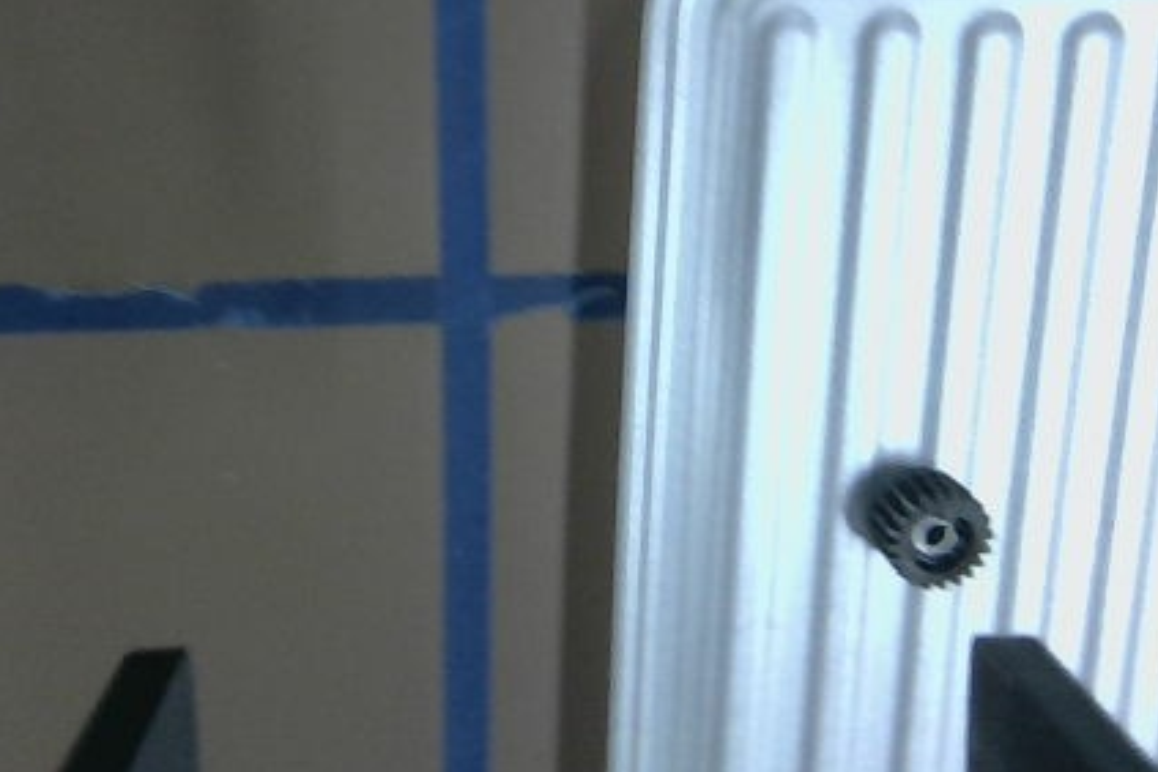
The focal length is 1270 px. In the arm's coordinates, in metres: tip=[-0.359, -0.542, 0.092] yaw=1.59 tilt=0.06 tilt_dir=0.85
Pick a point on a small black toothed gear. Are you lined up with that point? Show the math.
Small black toothed gear: pixel (921, 521)
Where the gripper would land: (519, 441)
Gap right in the picture ≈ 0.079 m
Gap up in the picture ≈ -0.016 m
Picture right, in the arm's axes = (cos(yaw), sin(yaw)) = (cos(1.59), sin(1.59)) = (-0.019, 1.000)
Picture up, in the arm's axes = (-sin(yaw), cos(yaw)) = (-1.000, -0.019)
Move = gap right * picture right + gap up * picture up = 0.079 * (-0.019, 1.000) + (-0.016) * (-1.000, -0.019) = (0.014, 0.079) m
New position = tip + move = (-0.359, -0.542) + (0.014, 0.079) = (-0.345, -0.463) m
Length of the move = sqrt(0.014^2 + 0.079^2) = 0.080 m
Lined up (within 0.02 m)? 0.080 >= 0.02, so no
